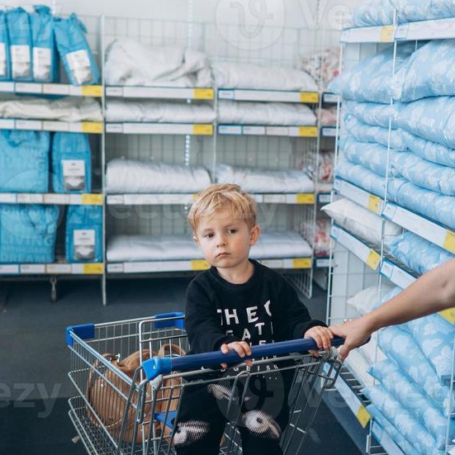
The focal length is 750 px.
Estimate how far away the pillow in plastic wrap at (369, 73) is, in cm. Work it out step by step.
Edge pixels: (329, 84), (400, 87)
Real size ≈ 30.0 cm
Size in the image = sqrt((400 - 329)^2 + (87 - 84)^2) = 71 px
Distance from the camera = focal length * real size / size in the image = 750 * 30.0 / 71 = 316.9 cm
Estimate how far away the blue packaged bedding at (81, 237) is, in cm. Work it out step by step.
Edge pixels: (83, 205), (83, 262)
Real size ≈ 38.0 cm
Size in the image = 262 - 205 = 57 px
Distance from the camera = focal length * real size / size in the image = 750 * 38.0 / 57 = 500.0 cm
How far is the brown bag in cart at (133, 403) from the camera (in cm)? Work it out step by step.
Edge pixels: (138, 350), (138, 443)
Real size ≈ 26.2 cm
Size in the image = 443 - 350 = 93 px
Distance from the camera = focal length * real size / size in the image = 750 * 26.2 / 93 = 211.3 cm
